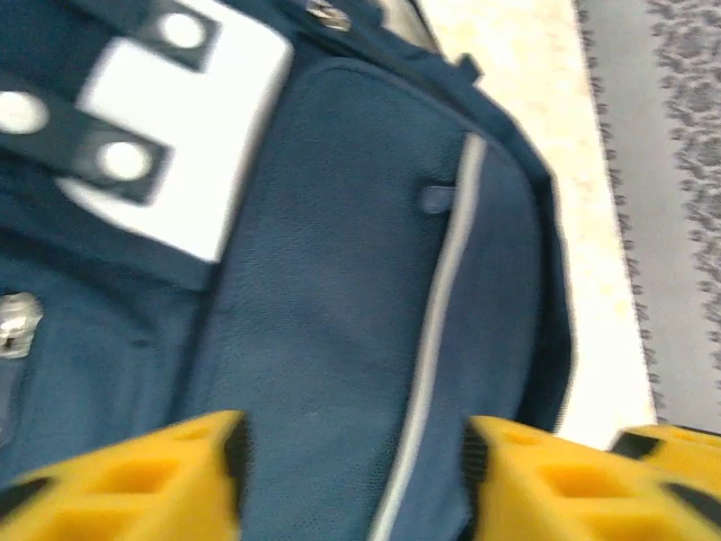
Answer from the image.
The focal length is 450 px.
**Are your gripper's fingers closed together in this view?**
No, they're apart.

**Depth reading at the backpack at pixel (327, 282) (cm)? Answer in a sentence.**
The backpack at pixel (327, 282) sits 20cm from the camera.

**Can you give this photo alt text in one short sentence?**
A dark blue fabric bag with a pale zipper lies below a yellow and black gripper.

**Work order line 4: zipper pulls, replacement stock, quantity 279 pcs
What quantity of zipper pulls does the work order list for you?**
279 pcs

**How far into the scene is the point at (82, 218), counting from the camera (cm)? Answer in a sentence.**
From where the picture was taken, the point at (82, 218) is about 15cm away.

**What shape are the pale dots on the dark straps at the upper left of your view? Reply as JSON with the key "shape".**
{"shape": "round"}

